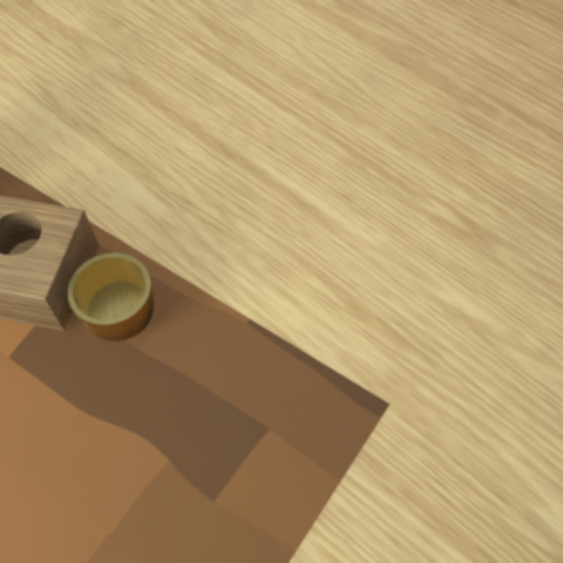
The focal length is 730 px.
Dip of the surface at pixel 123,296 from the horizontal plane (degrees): 0
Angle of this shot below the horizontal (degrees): 60
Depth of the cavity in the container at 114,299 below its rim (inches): 1.1
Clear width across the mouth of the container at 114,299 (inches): 1.8
